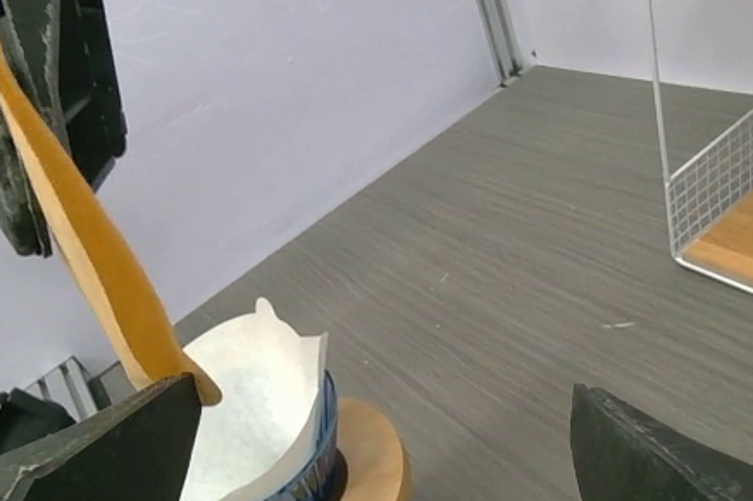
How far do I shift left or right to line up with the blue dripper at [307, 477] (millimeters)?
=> 33 left
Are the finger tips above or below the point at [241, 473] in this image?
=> above
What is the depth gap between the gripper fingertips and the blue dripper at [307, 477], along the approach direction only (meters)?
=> 0.050
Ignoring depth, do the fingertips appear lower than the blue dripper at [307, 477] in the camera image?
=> no
